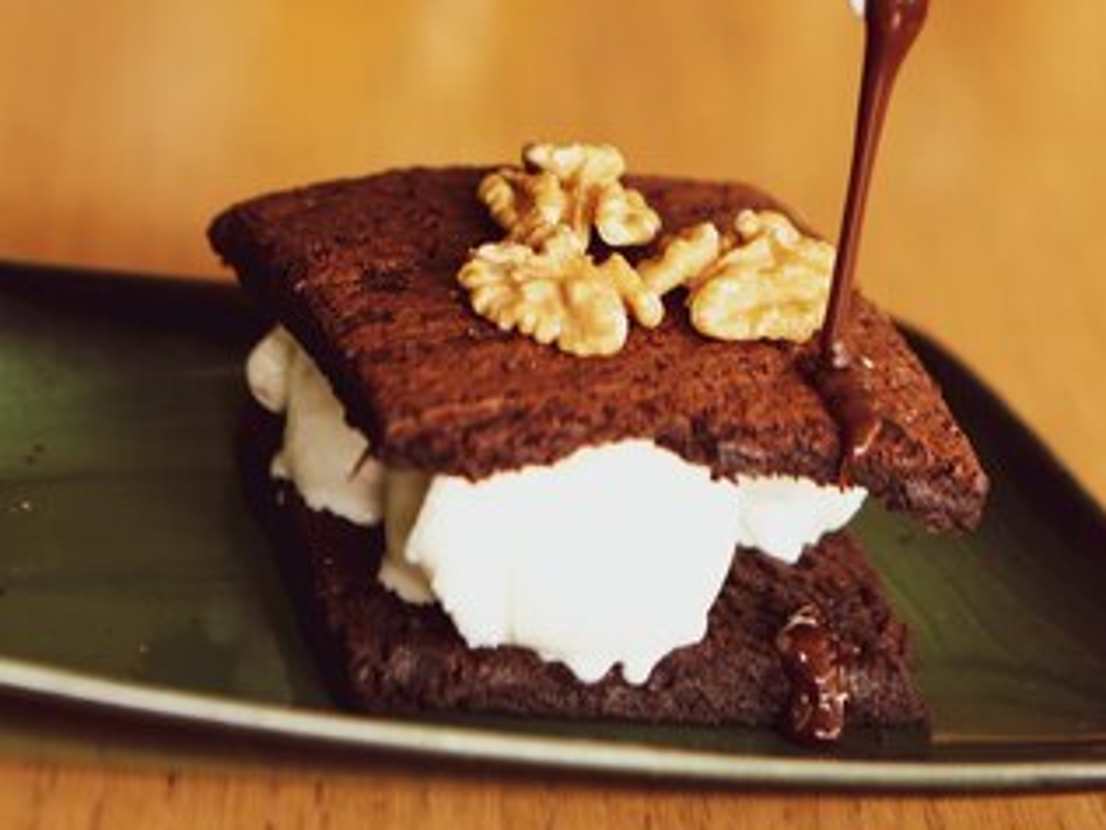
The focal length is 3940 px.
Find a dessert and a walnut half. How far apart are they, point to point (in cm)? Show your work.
Dessert: at (582, 450), depth ≈ 49.8 cm
Walnut half: at (558, 295), depth ≈ 51.5 cm
Difference in the image plane ≈ 1.9 cm
Depth difference = 51.5 - 49.8 = 1.7 cm
Total distance = √(difference in the image plane² + depth difference²) = √(1.9² + 1.7²) = 2.5 cm
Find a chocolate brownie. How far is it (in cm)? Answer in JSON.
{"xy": [547, 393], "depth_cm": 49.6}
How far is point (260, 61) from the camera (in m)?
0.741
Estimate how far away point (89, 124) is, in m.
0.682
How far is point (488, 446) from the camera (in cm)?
48.9
